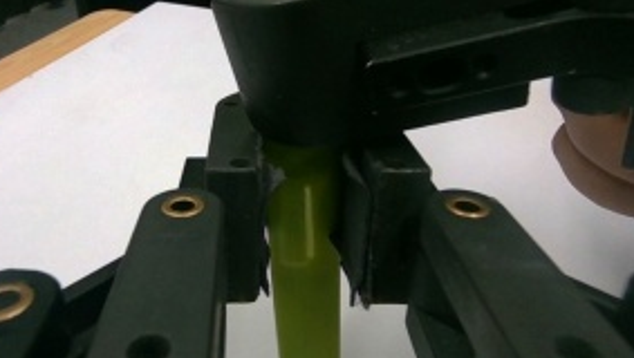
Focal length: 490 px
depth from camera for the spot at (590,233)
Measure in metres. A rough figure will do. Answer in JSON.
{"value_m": 0.29}
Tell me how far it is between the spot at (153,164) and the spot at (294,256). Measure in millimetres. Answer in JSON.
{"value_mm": 245}
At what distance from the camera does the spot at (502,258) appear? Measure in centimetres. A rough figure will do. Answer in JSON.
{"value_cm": 7}
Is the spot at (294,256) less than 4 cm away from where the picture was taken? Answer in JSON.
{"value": false}
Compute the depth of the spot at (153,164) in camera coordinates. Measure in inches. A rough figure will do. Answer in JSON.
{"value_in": 13}
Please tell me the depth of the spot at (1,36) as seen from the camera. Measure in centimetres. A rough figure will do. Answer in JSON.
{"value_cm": 198}
